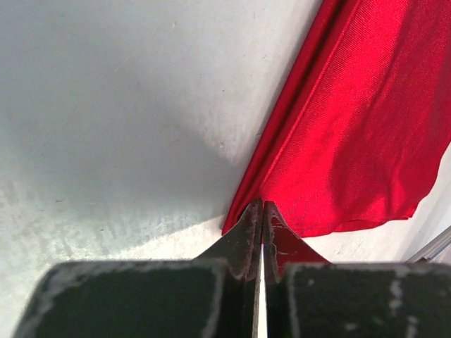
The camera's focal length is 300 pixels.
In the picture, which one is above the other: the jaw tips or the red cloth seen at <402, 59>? In the picture, the red cloth seen at <402, 59> is above the jaw tips.
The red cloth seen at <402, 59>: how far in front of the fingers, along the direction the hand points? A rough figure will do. Around 7 centimetres forward.
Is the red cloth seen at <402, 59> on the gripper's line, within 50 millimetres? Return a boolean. False
